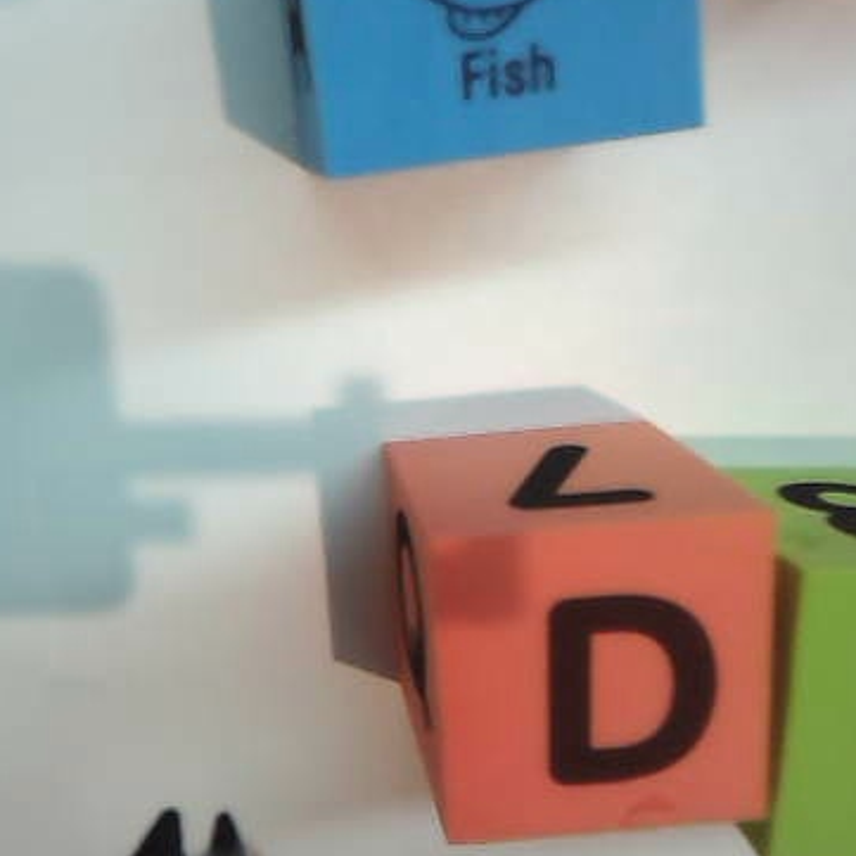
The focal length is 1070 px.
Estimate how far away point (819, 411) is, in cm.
20.5
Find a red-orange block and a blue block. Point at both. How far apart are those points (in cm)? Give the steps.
Red-orange block: at (586, 570), depth ~ 15.4 cm
Blue block: at (492, 5), depth ~ 13.6 cm
Gap in the image plane ~ 7.5 cm
Depth gap = 15.4 - 13.6 = 1.8 cm
Straight-line distance = sqrt(gap in the image plane**2 + depth gap**2) = sqrt(7.5**2 + 1.8**2) = 7.7 cm
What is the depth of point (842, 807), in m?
0.17
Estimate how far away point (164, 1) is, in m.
0.18
